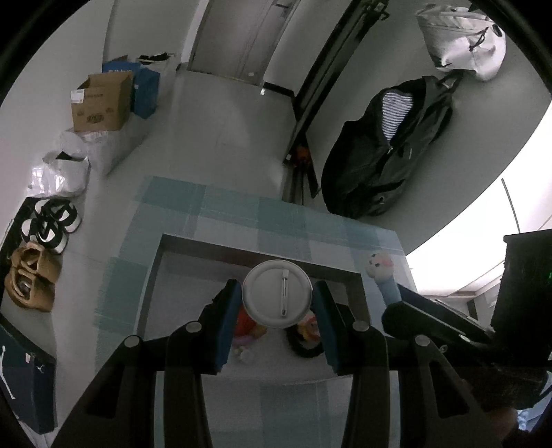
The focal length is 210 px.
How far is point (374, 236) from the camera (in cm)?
34.3
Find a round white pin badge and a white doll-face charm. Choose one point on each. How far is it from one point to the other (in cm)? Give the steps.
Round white pin badge: pixel (276, 299), depth ≈ 11.8 cm
White doll-face charm: pixel (377, 263), depth ≈ 11.2 cm
Gap in the image plane ≈ 6.2 cm
Depth gap = 11.8 - 11.2 = 0.6 cm
Straight-line distance = √(gap in the image plane² + depth gap²) = √(6.2² + 0.6²) = 6.2 cm
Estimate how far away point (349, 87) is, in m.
0.81
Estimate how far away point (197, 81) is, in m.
1.51
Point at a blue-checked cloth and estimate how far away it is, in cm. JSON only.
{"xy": [224, 206], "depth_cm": 25.7}
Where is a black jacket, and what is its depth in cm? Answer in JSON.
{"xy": [386, 148], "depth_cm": 41.3}
